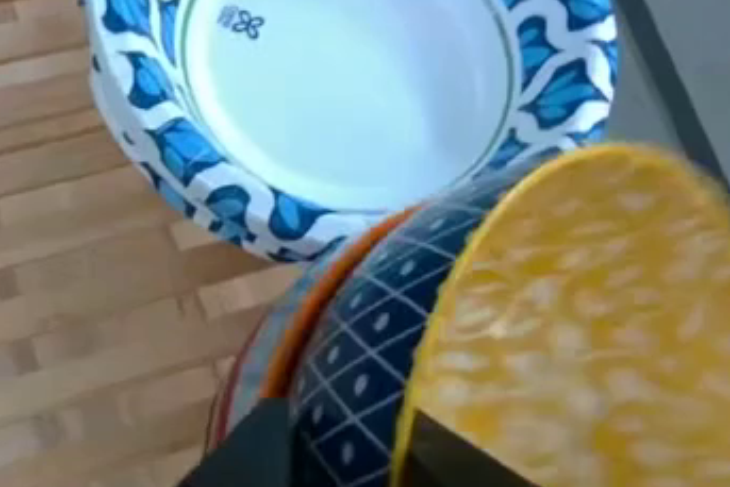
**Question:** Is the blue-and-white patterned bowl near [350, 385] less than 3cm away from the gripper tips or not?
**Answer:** Yep.

